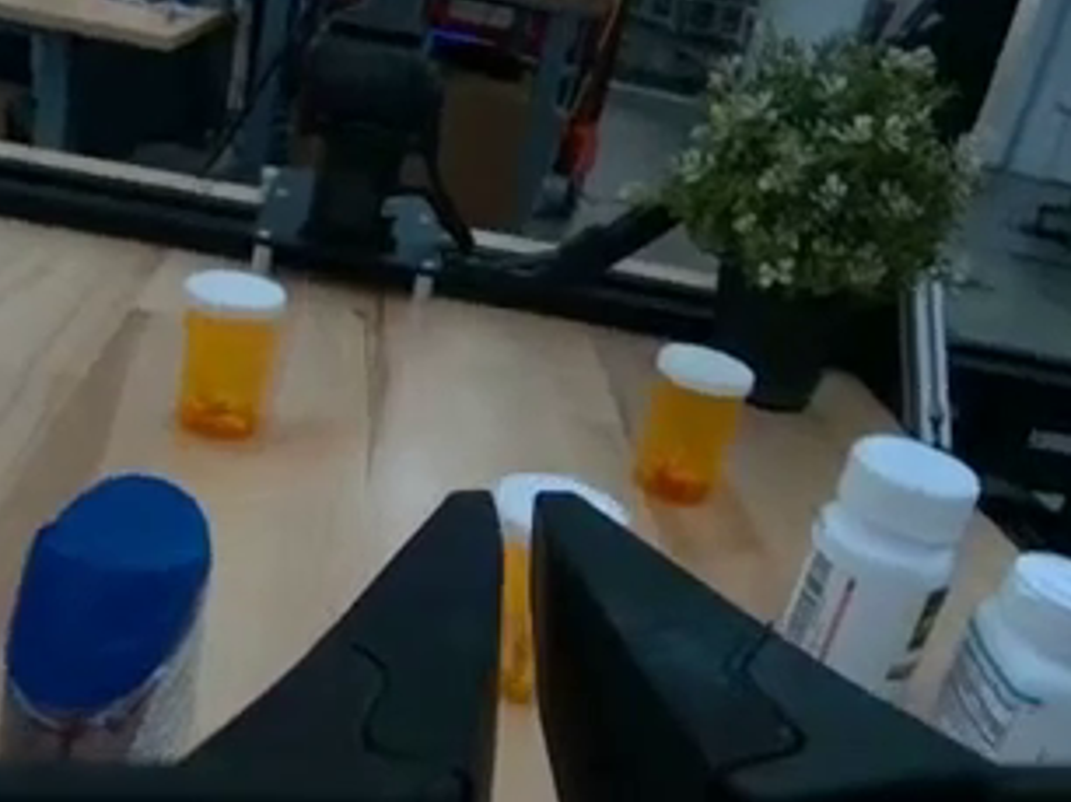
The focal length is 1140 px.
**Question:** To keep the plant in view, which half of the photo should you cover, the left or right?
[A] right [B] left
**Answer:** B

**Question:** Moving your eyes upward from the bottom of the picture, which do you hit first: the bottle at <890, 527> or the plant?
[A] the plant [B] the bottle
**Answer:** B

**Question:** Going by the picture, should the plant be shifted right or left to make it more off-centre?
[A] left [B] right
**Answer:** B

